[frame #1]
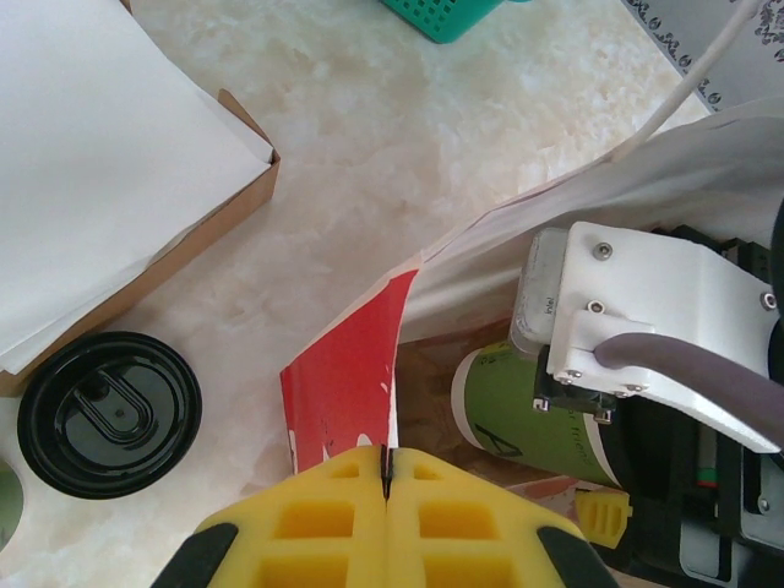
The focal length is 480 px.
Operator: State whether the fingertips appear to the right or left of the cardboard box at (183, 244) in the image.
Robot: Right.
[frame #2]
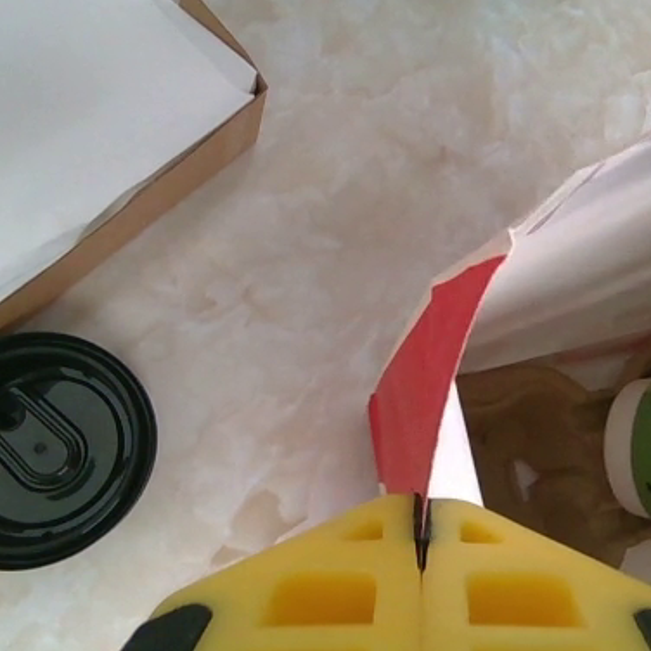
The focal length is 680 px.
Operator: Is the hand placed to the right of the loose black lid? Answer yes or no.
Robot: Yes.
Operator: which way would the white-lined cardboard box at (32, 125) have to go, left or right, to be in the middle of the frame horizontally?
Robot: Right.
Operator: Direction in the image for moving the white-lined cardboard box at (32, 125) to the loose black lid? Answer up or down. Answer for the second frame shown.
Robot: Down.
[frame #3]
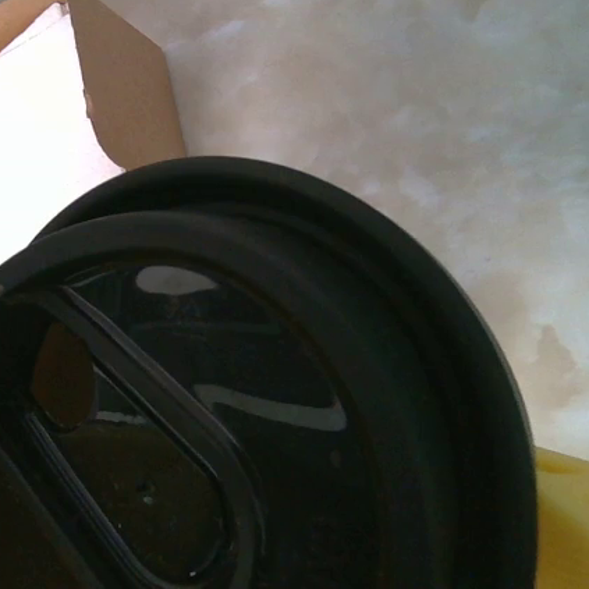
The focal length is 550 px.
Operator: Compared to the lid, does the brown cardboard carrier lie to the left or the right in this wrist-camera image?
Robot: Left.
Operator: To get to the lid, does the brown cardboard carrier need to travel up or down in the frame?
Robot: Down.
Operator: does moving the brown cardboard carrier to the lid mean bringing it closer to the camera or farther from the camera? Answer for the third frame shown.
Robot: Closer.
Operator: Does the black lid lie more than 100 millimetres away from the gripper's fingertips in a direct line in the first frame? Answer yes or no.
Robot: Yes.
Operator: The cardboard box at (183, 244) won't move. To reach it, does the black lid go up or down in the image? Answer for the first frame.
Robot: Up.
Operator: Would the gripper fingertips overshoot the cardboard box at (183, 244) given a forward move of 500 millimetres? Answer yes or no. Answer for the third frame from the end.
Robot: Yes.
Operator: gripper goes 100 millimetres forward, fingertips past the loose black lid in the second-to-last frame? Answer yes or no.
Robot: No.
